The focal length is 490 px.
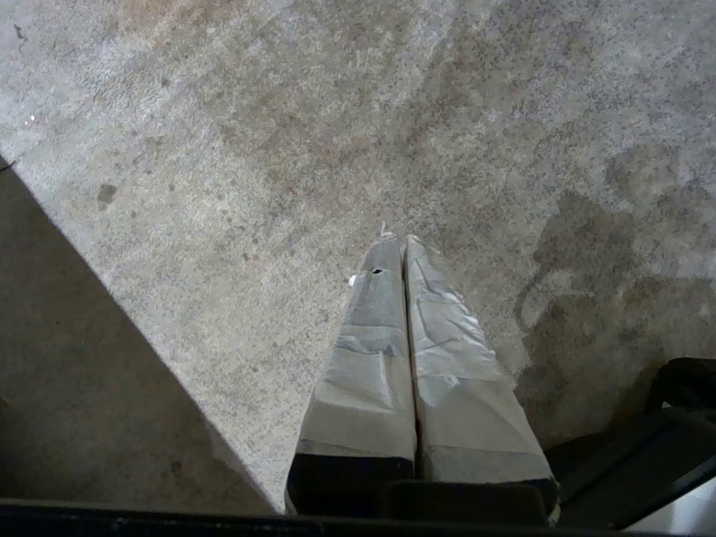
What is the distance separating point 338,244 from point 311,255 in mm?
33

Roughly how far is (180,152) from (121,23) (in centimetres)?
14.7

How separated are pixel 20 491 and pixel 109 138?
0.434m

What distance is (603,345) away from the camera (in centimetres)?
53.0

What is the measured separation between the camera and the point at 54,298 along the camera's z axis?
0.542m

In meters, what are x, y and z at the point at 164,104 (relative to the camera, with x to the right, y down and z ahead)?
(-0.208, -0.176, 0.516)

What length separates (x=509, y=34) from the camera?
0.498m

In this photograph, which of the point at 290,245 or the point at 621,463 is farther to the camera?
the point at 290,245

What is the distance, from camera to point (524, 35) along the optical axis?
1.634 ft

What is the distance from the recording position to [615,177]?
20.07 inches

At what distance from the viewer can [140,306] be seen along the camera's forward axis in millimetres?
539

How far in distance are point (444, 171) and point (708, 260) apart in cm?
30.0

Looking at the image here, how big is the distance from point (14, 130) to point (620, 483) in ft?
2.179

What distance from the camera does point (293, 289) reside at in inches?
20.95

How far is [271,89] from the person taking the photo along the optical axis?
20.12 inches

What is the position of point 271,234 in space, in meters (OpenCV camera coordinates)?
(-0.095, -0.037, 0.527)

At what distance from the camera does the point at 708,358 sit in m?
0.528

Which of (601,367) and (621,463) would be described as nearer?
(621,463)

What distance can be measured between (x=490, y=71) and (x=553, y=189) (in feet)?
0.459

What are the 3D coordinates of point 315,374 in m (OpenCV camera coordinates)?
(-0.049, 0.120, 0.542)
